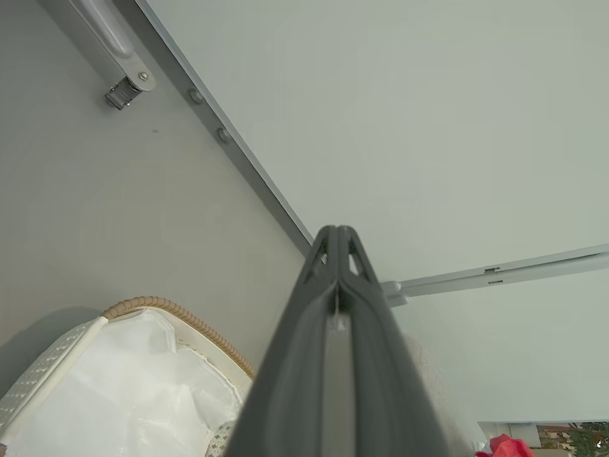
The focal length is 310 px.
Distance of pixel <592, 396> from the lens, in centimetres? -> 101.0 centimetres from the camera.
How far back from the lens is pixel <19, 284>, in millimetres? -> Looks like 385 millimetres.
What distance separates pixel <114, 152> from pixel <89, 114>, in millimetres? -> Looks like 67 millimetres.
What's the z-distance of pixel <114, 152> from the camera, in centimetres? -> Looks like 51.9 centimetres.
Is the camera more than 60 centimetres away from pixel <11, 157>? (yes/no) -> No
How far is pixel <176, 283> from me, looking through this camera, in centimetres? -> It's roughly 56.0 centimetres from the lens.
